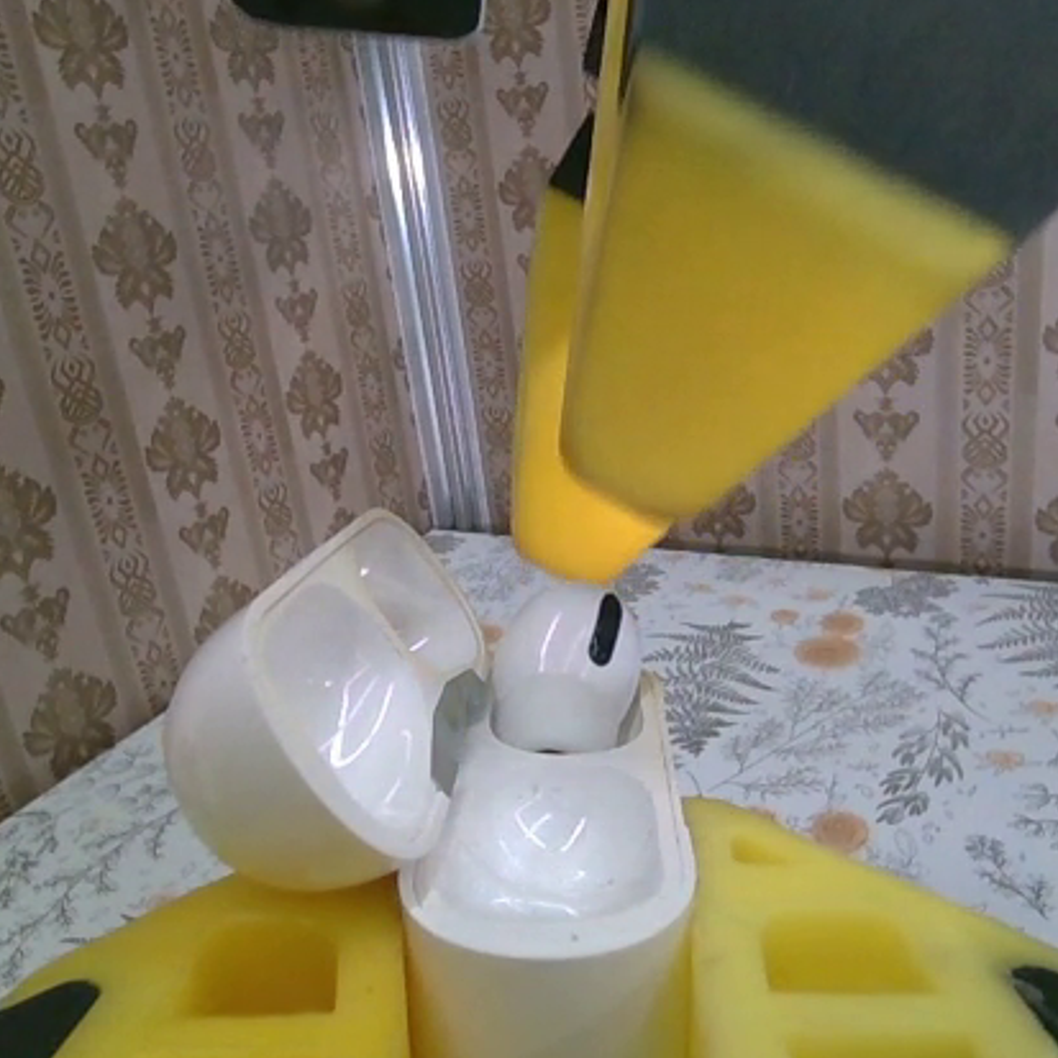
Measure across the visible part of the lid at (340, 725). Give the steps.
Real size: about 2.1 cm
Edge pixels: (249, 608), (432, 843)
Size in the image = sqrt((432 - 249)^2 + (843 - 608)^2) = 298 px
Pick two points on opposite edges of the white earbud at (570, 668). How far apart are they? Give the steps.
Real size: about 1.5 cm
Edge pixels: (493, 668), (639, 668)
Size in the image = 639 - 493 = 146 px
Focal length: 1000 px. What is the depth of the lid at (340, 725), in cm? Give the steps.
Distance = focal length * real size / size in the image = 1000 * 2.1 / 298 = 7.0 cm
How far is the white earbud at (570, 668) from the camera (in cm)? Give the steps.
Distance = focal length * real size / size in the image = 1000 * 1.5 / 146 = 10.3 cm
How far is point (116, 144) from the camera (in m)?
0.641
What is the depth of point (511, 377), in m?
0.914
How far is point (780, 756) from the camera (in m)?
0.543
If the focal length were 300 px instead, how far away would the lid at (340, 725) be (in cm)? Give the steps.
Distance = focal length * real size / size in the image = 300 * 2.1 / 298 = 2.1 cm
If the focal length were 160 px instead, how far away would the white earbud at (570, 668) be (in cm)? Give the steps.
Distance = focal length * real size / size in the image = 160 * 1.5 / 146 = 1.6 cm
